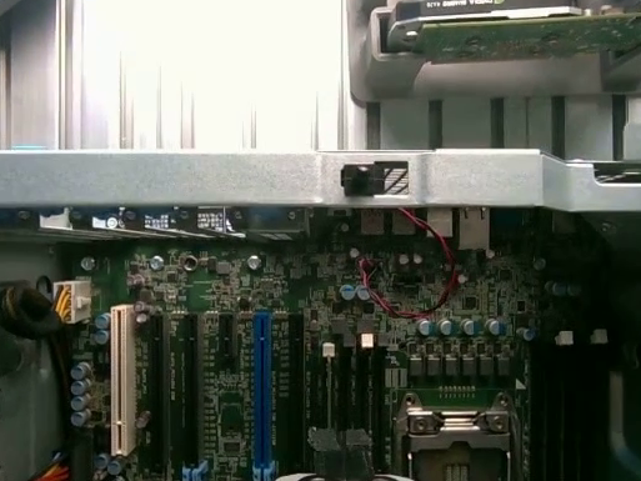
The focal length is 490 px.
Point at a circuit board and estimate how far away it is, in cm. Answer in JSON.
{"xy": [273, 369], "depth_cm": 29.9}
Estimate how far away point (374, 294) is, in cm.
29.5
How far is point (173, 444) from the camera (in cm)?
29.8
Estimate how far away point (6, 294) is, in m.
0.24
